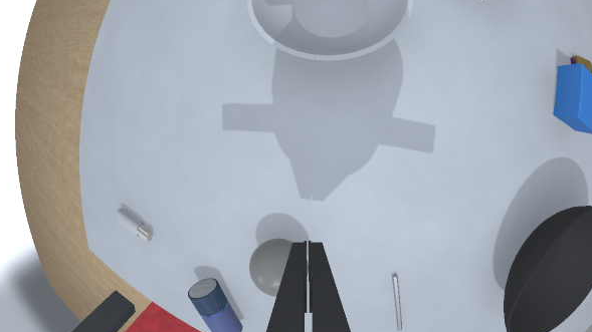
> sideways + vertical offset from gripper axis to the ball
Give it in cm. A rough figure will do. Answer in a sentence.
That's 2 centimetres to the left and 2 centimetres down.
> Tell me whether the bowl at <330, 5> is above or below the gripper axis in the wrist view, and how far. Give it in cm. A rough figure will do. Answer in a sentence.
It's 14 centimetres up.
> Tell me whether the battery or the plug at <134, 224> is closer to the end effector's fingertips. Answer in a sentence.
It's the battery.
> How deep is the driver bit relative to the fingertips, in the gripper's pointing direction? Give it in cm. A rough figure will do. Tell me briefly.
The driver bit: 2 centimetres.
> From the tips of the fingers, how far forward along the approach axis is the bowl at <330, 5>? Give it in cm. A rough figure will do. Answer in a sentence.
I'd say 6 centimetres.
> Forward distance along the gripper's pointing direction, fingertips to the ball? Give it in cm. A rough figure will do. Tell me briefly.
About 1 centimetre, forward only.
